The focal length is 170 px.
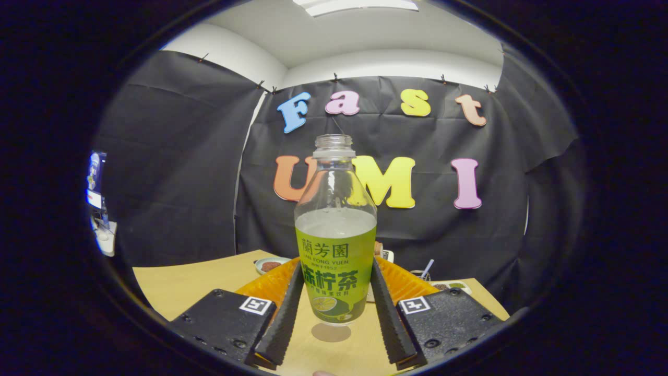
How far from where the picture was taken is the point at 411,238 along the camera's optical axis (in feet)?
2.32

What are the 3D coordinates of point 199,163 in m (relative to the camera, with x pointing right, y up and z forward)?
(-0.830, 0.189, 0.728)

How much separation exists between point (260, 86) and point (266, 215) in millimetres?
1225

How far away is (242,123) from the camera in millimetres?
976

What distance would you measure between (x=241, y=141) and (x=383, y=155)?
942 mm

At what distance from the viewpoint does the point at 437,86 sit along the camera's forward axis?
0.77 m

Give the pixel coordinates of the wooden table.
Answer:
[188, 287]

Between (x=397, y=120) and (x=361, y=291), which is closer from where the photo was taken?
(x=361, y=291)

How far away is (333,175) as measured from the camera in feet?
0.41

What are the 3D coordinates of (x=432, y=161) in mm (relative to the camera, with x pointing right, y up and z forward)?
(467, 170, 736)

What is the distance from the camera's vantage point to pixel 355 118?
2.917 ft

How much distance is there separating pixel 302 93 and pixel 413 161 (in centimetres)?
96.1

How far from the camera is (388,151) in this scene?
0.81 meters

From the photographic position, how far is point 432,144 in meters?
0.75

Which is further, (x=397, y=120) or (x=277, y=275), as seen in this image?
(x=397, y=120)

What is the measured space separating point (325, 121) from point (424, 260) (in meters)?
1.03

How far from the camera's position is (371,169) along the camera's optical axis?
82.0 centimetres

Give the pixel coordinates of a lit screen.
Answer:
(95, 180)

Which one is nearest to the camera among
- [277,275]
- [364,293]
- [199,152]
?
[277,275]
